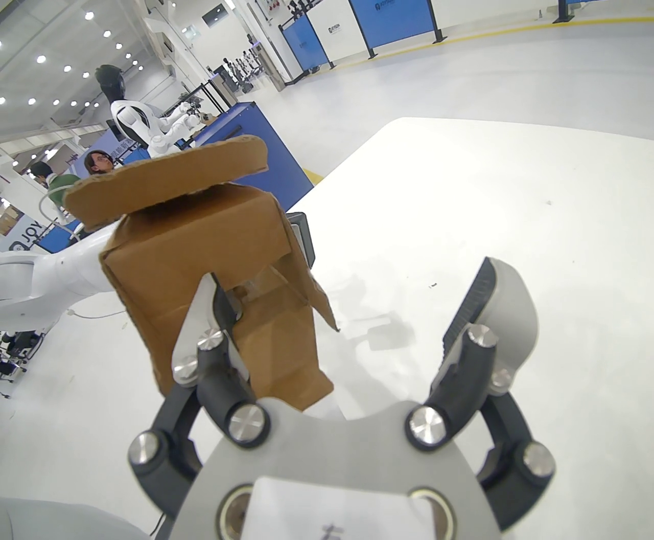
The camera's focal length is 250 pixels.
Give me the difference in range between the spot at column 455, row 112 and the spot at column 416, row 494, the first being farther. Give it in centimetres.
183.3
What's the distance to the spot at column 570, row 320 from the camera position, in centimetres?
25.2
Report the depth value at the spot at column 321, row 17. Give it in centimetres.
403.3
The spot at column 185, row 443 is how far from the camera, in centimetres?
6.9
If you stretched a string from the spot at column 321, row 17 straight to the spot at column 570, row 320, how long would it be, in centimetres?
557.2
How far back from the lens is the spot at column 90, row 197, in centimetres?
8.7
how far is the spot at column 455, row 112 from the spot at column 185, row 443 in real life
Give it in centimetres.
237.0
